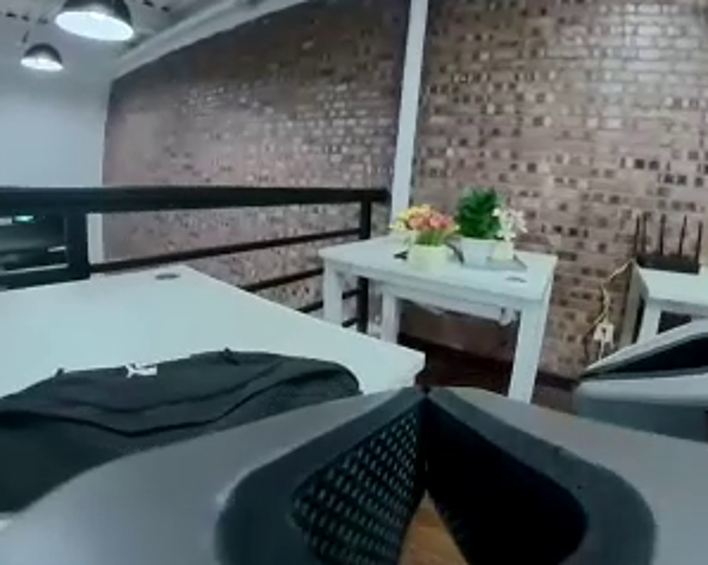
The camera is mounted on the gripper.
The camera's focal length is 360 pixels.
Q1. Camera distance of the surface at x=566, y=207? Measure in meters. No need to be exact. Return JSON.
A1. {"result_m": 1.5}

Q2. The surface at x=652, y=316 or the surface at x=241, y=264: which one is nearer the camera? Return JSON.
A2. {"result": "surface at x=652, y=316"}

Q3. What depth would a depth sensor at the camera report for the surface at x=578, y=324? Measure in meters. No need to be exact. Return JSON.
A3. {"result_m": 1.6}

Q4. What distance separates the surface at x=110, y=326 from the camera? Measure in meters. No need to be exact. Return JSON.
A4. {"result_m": 0.6}

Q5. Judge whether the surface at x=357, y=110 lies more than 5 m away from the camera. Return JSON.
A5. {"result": false}

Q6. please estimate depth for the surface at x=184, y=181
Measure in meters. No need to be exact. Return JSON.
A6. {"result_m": 3.6}

